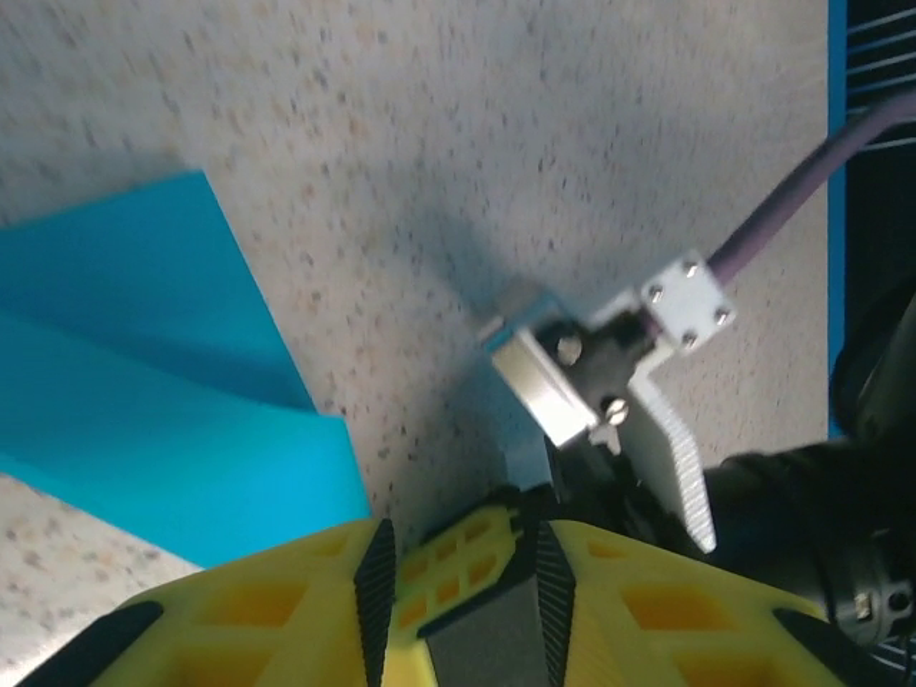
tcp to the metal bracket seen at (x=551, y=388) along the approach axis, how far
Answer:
Looks like 5.1 cm.
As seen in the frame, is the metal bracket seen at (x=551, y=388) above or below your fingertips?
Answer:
In the frame, the metal bracket seen at (x=551, y=388) is above the fingertips.
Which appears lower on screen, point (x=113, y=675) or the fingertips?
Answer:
In the image, point (x=113, y=675) appears lower than the fingertips.
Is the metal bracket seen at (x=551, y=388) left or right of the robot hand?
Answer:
Looks like right.
